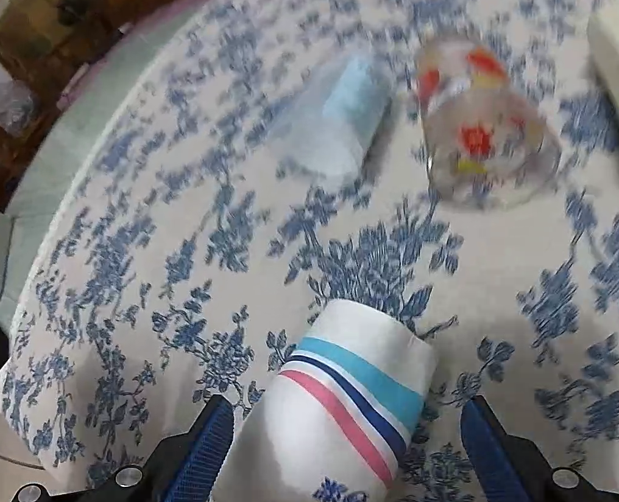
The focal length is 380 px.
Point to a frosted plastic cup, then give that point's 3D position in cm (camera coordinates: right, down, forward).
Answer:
(334,122), at (1.2, -6.9, 19.0)

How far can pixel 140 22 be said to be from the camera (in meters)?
1.34

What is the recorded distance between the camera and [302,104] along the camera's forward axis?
20.3 cm

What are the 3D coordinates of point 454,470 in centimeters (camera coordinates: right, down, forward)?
(6.1, 9.3, 13.1)

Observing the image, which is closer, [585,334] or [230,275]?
[585,334]

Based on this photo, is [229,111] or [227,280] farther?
[229,111]

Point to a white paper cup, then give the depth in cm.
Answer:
[334,432], 10.8 cm

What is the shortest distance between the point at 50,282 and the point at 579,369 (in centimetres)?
45.8

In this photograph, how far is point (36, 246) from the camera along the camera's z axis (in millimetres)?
415

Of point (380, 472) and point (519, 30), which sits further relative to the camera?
point (519, 30)

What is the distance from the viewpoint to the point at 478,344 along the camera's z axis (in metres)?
0.15

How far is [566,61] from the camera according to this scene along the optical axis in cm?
21.4

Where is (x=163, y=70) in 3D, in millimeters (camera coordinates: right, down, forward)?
(-216, -269, 477)

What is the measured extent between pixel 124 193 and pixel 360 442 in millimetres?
330

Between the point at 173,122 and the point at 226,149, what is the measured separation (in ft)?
0.39

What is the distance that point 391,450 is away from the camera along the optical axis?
0.368ft

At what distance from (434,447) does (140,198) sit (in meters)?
0.31

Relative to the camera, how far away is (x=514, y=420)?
0.13m

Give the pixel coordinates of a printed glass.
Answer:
(484, 134)

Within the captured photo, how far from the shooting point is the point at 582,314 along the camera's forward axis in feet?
0.46
